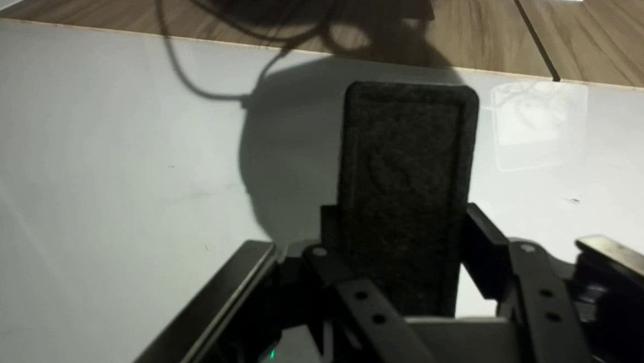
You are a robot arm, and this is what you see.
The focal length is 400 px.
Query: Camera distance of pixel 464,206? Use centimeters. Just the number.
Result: 15.1
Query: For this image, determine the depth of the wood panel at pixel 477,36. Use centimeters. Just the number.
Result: 67.3
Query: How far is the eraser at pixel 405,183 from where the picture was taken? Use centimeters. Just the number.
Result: 15.2
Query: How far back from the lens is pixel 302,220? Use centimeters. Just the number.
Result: 36.3
